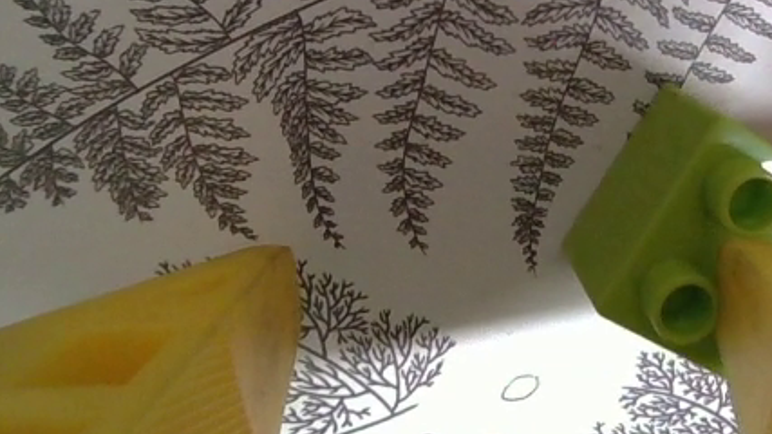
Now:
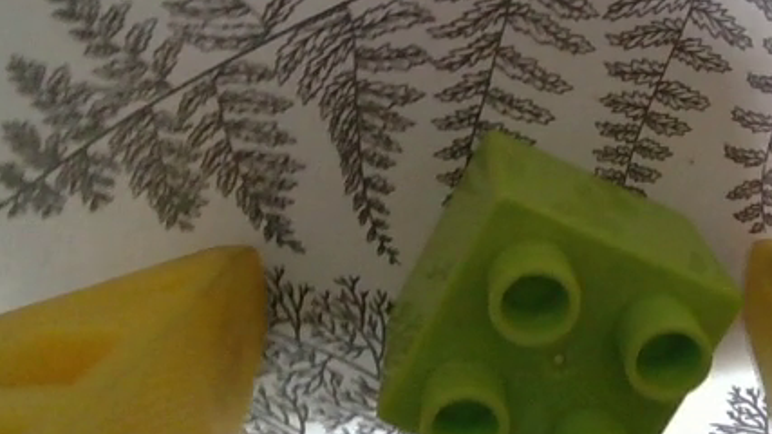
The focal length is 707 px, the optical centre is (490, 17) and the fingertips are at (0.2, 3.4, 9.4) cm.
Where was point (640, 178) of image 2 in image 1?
[557, 164]
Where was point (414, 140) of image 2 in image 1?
[358, 132]
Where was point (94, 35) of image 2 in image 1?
[64, 39]
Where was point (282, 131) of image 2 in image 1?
[238, 126]
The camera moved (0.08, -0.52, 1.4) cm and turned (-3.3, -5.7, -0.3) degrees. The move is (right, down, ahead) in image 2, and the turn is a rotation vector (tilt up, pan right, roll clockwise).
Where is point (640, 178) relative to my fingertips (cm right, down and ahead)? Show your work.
Same point in image 1: (557, 164)
Lens distortion: small
Without the rotation = (557, 164) rotated by (3.3, 5.7, 0.3) degrees = (627, 124)
Disparity in y = 124 - 178 = -54 px
Pixels from centre = 124 - 17 = 107 px
Depth = (focal length · move down - pixels from centre · move ahead) / disparity = (707 · (-0.52) - 107 · 1.4) / (-54) = (-367.64 - 149.8) / (-54) = -517.44 / (-54) = 9.6 cm
Right of the camera = (x - centre x) · depth / focal length = (640 - 490) · 9.6 / 707 = 2.0 cm
Down from the camera = (y - centre y) · depth / focal length = (178 - 17) · 9.6 / 707 = 2.2 cm
From the fingertips = (right, down, depth) - fingertips = (2.0, 2.2, 9.6) - (0.2, 3.4, 9.4) = (1.8, -1.2, 0.2) cm
If I closed now, would that point be between the fingertips? maybe
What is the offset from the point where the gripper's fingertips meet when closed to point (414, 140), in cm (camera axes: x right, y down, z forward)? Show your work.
Same point in image 1: (358, 132)
Lens distortion: small
Without the rotation = (358, 132) rotated by (3.3, 5.7, 0.3) degrees = (430, 89)
Disparity in y = 89 - 140 = -51 px
Pixels from centre = 89 - 17 = 72 px
Depth = (focal length · move down - pixels from centre · move ahead) / disparity = (707 · (-0.52) - 72 · 1.4) / (-51) = (-367.64 - 100.8) / (-51) = -468.44 / (-51) = 9.2 cm
Right of the camera = (x - centre x) · depth / focal length = (414 - 490) · 9.2 / 707 = -1.0 cm
Down from the camera = (y - centre y) · depth / focal length = (140 - 17) · 9.2 / 707 = 1.6 cm
From the fingertips = (right, down, depth) - fingertips = (-1.0, 1.6, 9.2) - (0.2, 3.4, 9.4) = (-1.2, -1.8, -0.2) cm
If I closed now, would that point be between the fingertips? maybe
